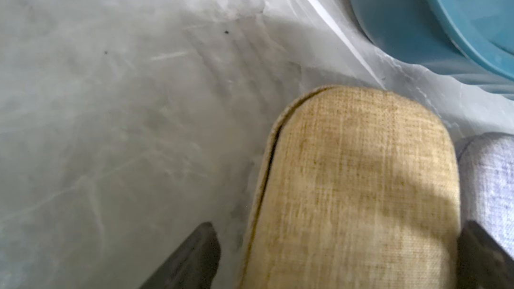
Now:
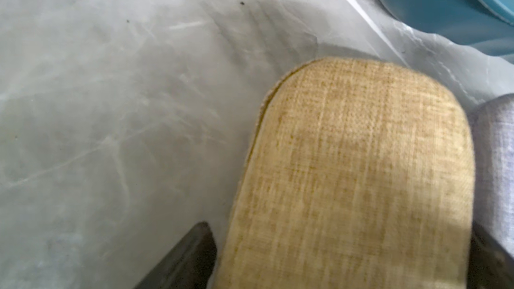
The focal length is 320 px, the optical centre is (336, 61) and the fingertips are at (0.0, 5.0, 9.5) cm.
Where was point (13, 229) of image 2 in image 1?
out of view
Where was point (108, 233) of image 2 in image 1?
[83, 276]
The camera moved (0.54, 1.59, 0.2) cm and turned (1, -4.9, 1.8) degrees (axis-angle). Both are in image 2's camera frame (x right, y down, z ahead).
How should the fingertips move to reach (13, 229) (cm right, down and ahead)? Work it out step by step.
Same point in image 1: out of view, so can't triangulate
Estimated depth: about 10.0 cm
Right of the camera: about -10.1 cm
Down from the camera: about 4.9 cm
Offset = (right, down, depth) - fingertips = (-10.1, 4.9, 10.0) - (0.0, 5.0, 9.5) = (-10.1, -0.1, 0.5) cm
Is that point where the fingertips would close? no
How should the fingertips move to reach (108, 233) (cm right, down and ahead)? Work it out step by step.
Same point in image 1: (83, 276)
Lens distortion: small
Without the rotation = (83, 276) rotated by (-1, 4.9, -1.8) degrees = (129, 278)
Shift in y = 278 - 233 = 45 px
Pixels from centre = 278 - 61 = 217 px
Depth = (focal length * move down - pixels from centre * move ahead) / shift = (320 * 1.59 - 217 * 0.2) / 45 = (508.8 - 43.4) / 45 = 465.4 / 45 = 10.3 cm
Right of the camera: about -7.3 cm
Down from the camera: about 5.2 cm
Offset = (right, down, depth) - fingertips = (-7.3, 5.2, 10.3) - (0.0, 5.0, 9.5) = (-7.3, 0.2, 0.8) cm
Is that point where the fingertips would close? no
